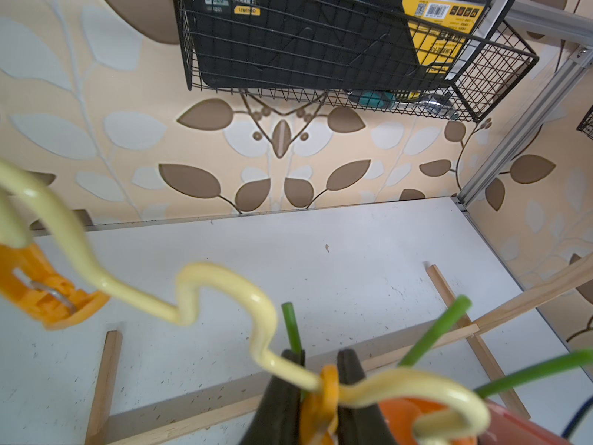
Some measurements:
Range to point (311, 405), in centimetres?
7.1 cm, roughly.
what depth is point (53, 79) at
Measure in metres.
I'd say 0.346 m.
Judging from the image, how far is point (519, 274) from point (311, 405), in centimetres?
It's about 81.2 cm.
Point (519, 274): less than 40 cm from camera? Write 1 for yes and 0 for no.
0
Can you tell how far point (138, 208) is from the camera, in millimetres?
Looks like 523 mm.
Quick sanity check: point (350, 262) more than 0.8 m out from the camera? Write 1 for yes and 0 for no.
0
